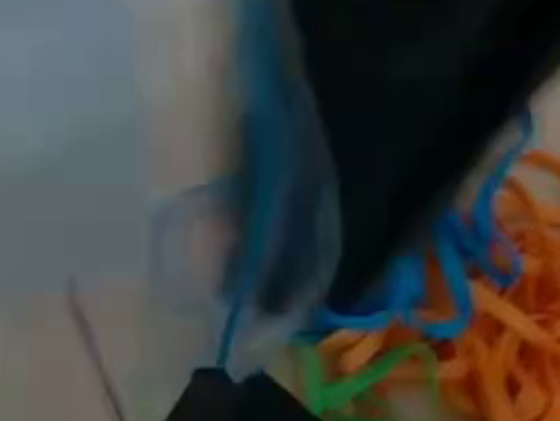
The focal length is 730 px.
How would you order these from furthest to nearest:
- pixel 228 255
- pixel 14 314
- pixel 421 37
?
1. pixel 228 255
2. pixel 14 314
3. pixel 421 37

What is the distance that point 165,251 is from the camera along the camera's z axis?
27.5 cm

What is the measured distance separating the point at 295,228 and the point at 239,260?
7.01 inches

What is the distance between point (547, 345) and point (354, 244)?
18.0 cm

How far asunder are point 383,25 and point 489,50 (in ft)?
0.080

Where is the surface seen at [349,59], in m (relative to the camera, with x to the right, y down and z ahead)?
(0.008, -0.018, 0.091)

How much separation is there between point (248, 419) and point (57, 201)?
0.681 ft

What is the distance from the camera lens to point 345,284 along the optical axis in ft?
0.361

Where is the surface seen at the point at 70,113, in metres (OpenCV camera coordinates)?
(-0.084, -0.039, 0.286)

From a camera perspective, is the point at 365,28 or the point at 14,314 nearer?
the point at 365,28

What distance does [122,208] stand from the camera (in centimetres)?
27.7

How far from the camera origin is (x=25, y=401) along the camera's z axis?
0.247 m

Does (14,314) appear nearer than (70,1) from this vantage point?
Yes

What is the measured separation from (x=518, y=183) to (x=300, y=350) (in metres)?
0.112

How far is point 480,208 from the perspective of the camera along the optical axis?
0.288 metres

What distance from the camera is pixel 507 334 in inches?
10.21

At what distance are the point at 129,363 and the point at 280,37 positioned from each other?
18.8cm

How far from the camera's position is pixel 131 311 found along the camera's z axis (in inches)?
10.42

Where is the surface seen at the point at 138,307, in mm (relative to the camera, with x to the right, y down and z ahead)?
(-53, 36, 266)

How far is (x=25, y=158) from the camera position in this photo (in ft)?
0.907

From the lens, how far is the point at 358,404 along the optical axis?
0.260 meters

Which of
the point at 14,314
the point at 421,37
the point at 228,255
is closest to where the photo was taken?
the point at 421,37

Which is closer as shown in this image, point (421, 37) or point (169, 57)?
point (421, 37)
